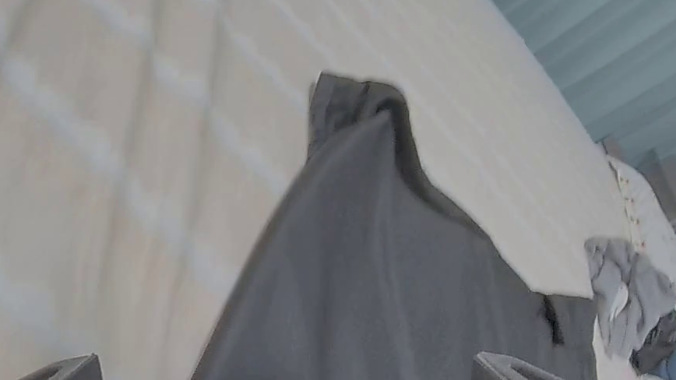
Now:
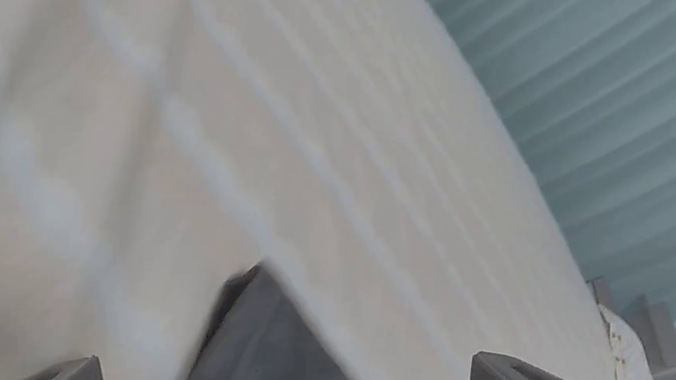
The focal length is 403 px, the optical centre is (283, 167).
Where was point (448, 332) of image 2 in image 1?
[420, 87]
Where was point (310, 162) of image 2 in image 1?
out of view
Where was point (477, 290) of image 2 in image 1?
[446, 77]
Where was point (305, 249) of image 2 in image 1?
[312, 20]
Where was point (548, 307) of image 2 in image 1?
[532, 121]
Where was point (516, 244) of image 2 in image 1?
[493, 69]
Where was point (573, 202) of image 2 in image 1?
[572, 62]
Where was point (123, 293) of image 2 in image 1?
[231, 16]
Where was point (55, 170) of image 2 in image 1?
out of view
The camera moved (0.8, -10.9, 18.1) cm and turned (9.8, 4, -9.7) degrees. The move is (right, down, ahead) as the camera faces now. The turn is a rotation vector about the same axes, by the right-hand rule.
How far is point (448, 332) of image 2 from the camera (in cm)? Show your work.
In image 1: (420, 87)
Lens distortion: too large to triangulate
Depth ~ 27.0 cm
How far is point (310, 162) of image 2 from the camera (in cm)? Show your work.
In image 1: out of view, so can't triangulate
Depth ~ 23.6 cm
